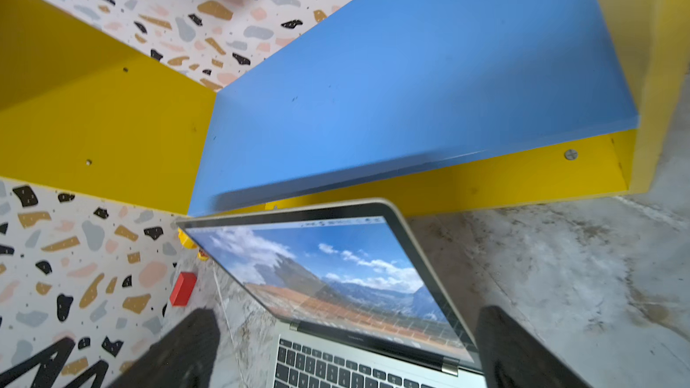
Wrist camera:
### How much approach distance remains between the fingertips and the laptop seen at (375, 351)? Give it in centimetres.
About 14.1 cm

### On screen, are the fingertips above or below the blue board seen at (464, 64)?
Below

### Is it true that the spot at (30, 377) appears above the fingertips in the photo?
No

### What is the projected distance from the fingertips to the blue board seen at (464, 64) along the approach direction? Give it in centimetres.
About 15.6 cm

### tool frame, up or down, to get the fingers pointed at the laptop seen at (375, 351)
Down

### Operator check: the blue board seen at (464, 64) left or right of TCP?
Right

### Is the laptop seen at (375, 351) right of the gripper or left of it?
Right

